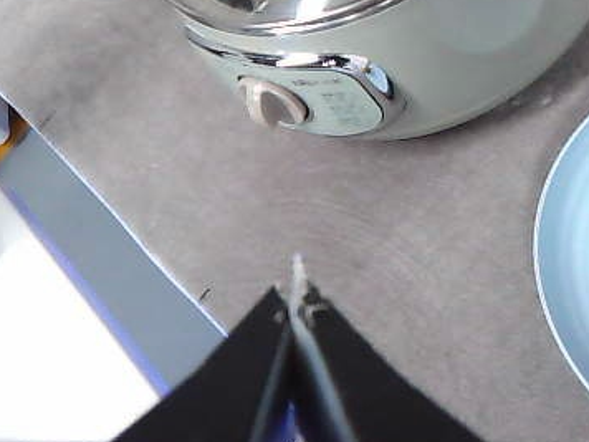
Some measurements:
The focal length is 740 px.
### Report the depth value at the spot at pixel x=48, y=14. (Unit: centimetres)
approx. 61.0 cm

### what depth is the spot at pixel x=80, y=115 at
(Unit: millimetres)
approx. 554 mm

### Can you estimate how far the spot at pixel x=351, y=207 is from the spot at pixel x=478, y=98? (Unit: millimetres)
approx. 101 mm

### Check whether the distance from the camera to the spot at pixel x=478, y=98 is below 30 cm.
no

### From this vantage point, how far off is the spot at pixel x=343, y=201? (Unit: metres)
approx. 0.433 m

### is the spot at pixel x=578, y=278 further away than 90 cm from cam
no

